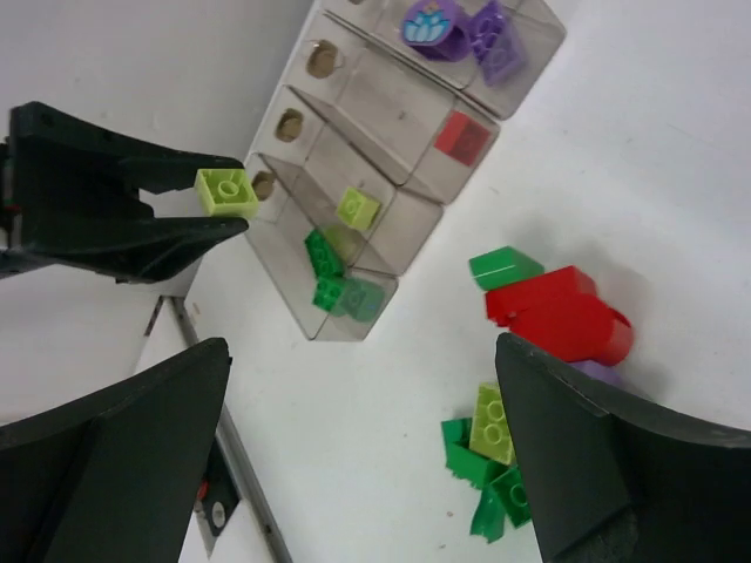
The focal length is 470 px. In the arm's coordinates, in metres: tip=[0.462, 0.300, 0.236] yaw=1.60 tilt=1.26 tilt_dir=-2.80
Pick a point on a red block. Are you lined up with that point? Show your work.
Red block: pixel (575, 327)
Spot straight below the gripper: (593, 372)
Error right in the picture ≈ 0.008 m, ignoring height (the point only appears left of the landing spot because of the viewpoint)
Error up in the picture ≈ 0.024 m
Picture right, in the arm's axes = (cos(yaw), sin(yaw)) = (cos(1.60), sin(1.60)) = (-0.029, 1.000)
Picture up, in the arm's axes = (-sin(yaw), cos(yaw)) = (-1.000, -0.029)
Move = error right × picture right + error up × picture up = 0.008 × (-0.029, 1.000) + 0.024 × (-1.000, -0.029) = (-0.024, 0.007) m
Target = tip + move = (0.462, 0.300) + (-0.024, 0.007) = (0.438, 0.307) m
Length of the move = √((-0.024)² + 0.007²) = 0.025 m
Lined up (within 0.02 m)? 0.025 ≥ 0.02, so no
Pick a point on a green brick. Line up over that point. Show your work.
Green brick: pixel (505, 266)
Spot straight below the gripper: (593, 372)
Error right in the picture ≈ -0.031 m
Error up in the picture ≈ 0.067 m
Picture right, in the arm's axes = (cos(yaw), sin(yaw)) = (cos(1.60), sin(1.60)) = (-0.029, 1.000)
Picture up, in the arm's axes = (-sin(yaw), cos(yaw)) = (-1.000, -0.029)
Move = error right × picture right + error up × picture up = -0.031 × (-0.029, 1.000) + 0.067 × (-1.000, -0.029) = (-0.066, -0.033) m
Target = tip + move = (0.462, 0.300) + (-0.066, -0.033) = (0.396, 0.267) m
Length of the move = √((-0.066)² + (-0.033)²) = 0.074 m
Already lined up (within 0.02 m)? 0.074 ≥ 0.02, so no
